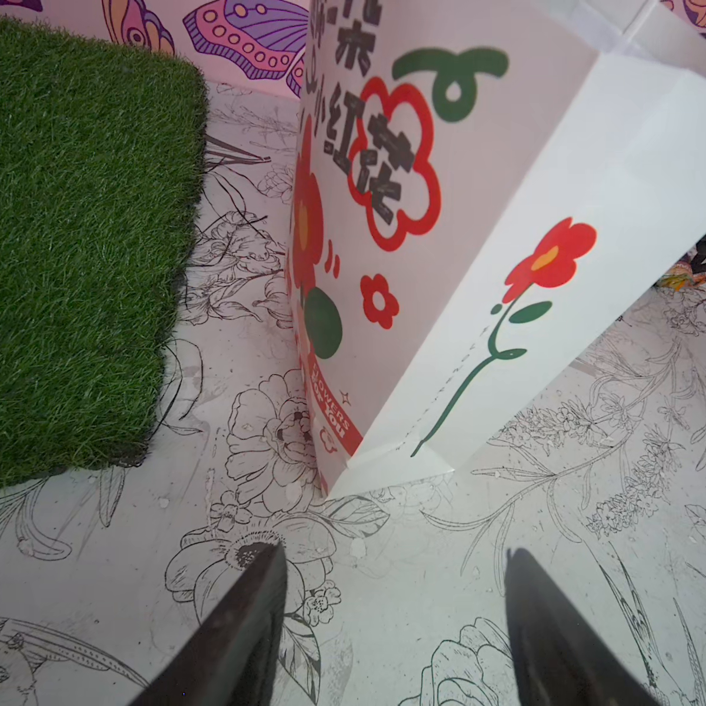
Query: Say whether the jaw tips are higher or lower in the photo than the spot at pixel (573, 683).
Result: higher
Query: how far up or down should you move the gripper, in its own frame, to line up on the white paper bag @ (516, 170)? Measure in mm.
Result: 80 mm up
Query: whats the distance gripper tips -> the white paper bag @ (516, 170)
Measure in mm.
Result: 96 mm
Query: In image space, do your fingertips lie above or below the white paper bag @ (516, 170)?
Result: below
